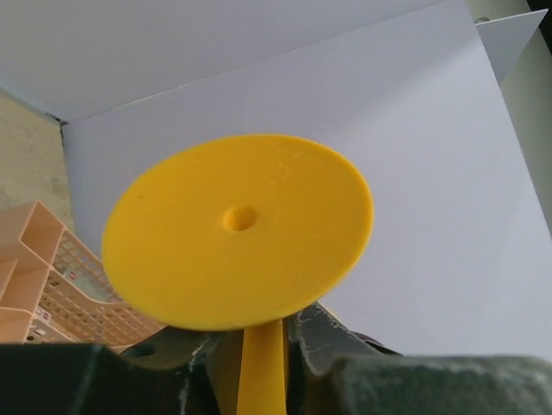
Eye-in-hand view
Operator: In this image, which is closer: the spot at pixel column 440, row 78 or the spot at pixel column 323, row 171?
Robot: the spot at pixel column 323, row 171
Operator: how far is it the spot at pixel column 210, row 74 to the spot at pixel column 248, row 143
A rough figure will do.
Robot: 79 cm
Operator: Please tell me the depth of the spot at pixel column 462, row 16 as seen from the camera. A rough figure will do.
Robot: 80 cm
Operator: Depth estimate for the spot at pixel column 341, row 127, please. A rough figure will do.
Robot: 81 cm
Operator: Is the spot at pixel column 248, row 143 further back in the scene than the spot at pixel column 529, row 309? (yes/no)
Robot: no
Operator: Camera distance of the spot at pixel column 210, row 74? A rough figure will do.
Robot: 86 cm
